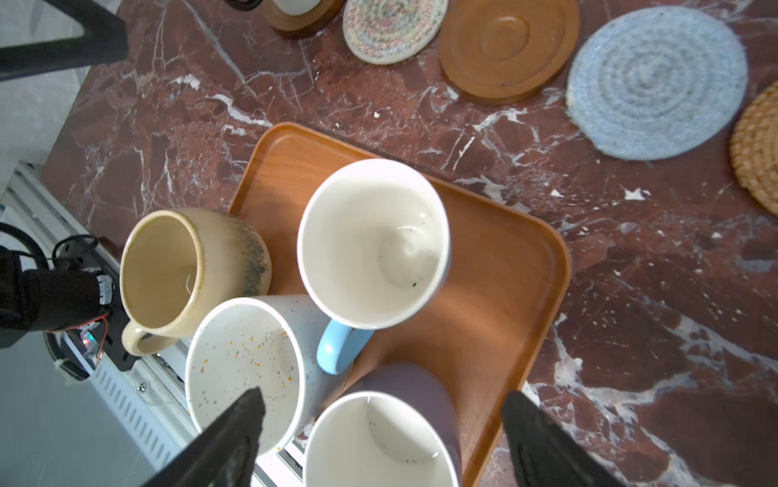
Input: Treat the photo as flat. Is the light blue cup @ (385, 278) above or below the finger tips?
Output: above
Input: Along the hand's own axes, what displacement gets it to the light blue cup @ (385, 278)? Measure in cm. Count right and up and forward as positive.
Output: [+0.8, -4.3, +13.8]
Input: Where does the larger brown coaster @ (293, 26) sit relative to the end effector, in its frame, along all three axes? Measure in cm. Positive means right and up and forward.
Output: [-8.9, +15.3, +30.7]
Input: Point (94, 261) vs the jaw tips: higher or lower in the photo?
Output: higher
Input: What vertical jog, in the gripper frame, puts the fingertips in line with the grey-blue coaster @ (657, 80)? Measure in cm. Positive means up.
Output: +9.8
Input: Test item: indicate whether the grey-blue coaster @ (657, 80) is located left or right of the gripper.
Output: right
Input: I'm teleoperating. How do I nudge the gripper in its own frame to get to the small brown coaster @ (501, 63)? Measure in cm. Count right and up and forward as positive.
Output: [+10.6, +11.1, +20.8]
